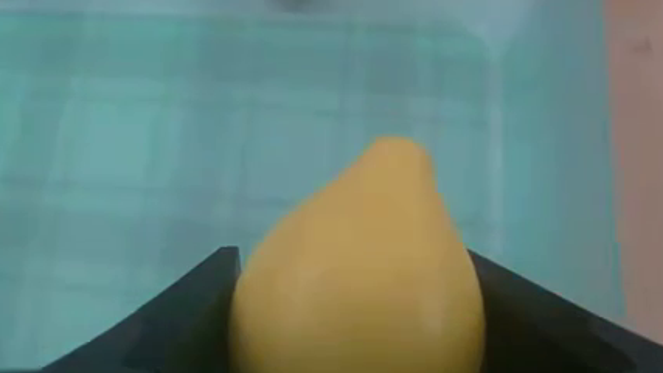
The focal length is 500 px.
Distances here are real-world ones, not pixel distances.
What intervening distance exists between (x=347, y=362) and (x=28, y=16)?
0.738 feet

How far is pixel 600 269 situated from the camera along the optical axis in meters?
0.190

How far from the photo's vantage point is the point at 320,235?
0.265ft

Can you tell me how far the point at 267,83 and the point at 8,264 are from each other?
127mm

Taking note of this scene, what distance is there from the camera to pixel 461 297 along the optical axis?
3.18 inches

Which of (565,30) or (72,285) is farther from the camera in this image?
(565,30)

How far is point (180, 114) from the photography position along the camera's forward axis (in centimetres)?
20.5

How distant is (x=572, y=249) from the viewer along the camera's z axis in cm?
19.1

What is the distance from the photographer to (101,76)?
0.209 m

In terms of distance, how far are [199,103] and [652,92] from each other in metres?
0.182

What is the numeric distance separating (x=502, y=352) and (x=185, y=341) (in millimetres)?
48

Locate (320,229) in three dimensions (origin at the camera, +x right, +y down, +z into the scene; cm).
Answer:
(-0.2, 0.7, 8.2)

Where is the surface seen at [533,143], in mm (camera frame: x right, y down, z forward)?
(78, -17, 203)

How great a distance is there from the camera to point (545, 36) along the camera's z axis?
0.215 metres

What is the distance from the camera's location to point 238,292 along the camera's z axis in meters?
0.085

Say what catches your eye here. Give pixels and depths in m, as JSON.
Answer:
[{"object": "yellow lemon", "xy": [357, 306], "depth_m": 0.074}]

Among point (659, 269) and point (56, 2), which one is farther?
point (56, 2)

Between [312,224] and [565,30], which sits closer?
[312,224]
